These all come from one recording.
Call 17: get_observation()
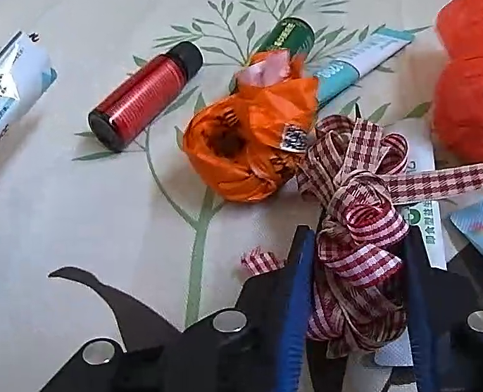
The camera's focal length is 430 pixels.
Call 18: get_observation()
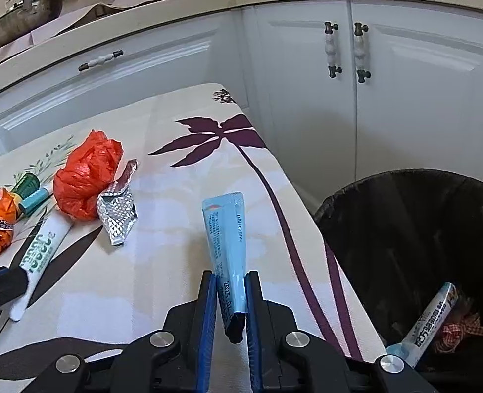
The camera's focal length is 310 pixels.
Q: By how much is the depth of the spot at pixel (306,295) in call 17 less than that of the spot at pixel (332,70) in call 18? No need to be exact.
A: 46 cm
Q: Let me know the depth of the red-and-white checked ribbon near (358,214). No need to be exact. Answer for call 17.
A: 11 cm
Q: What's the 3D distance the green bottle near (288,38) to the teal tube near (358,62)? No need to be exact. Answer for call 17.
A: 4 cm
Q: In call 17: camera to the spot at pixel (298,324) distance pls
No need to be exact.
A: 9 cm
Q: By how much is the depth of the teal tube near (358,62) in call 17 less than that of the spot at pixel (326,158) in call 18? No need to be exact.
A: 56 cm
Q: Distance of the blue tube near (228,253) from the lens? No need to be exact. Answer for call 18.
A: 13 cm
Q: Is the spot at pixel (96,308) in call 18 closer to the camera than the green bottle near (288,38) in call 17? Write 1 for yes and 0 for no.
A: 1
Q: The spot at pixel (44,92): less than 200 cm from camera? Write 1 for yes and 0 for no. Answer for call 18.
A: 1
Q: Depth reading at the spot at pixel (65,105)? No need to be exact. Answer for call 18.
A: 65 cm
